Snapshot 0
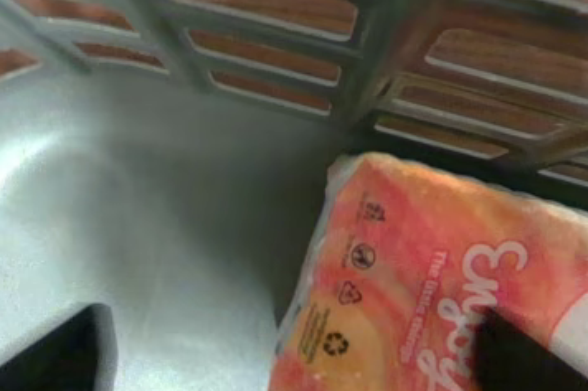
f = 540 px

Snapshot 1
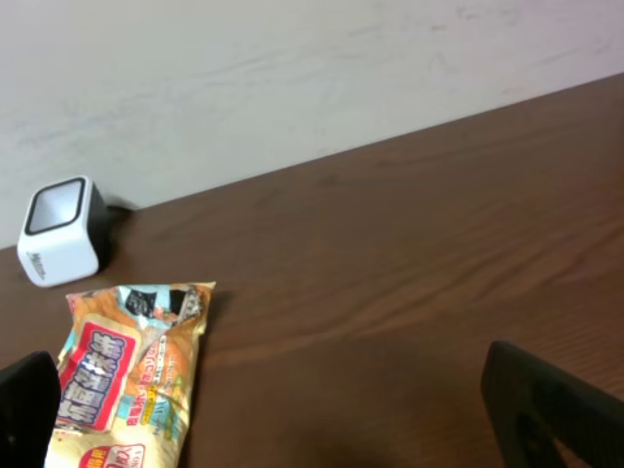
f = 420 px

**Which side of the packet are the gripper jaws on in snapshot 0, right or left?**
Left.

